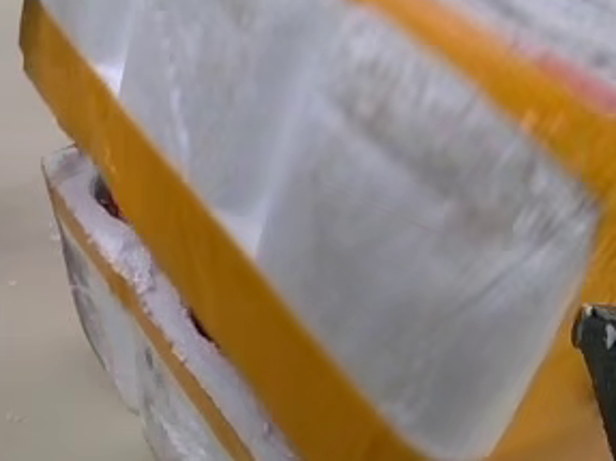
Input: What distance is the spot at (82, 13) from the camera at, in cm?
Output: 28.3cm
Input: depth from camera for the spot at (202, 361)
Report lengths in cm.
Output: 29.2cm
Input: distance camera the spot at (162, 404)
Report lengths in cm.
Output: 33.0cm
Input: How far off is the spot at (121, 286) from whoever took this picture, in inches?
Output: 12.8in
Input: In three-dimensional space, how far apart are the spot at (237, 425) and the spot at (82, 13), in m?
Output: 0.147m
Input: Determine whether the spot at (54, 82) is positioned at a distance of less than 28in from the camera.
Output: Yes
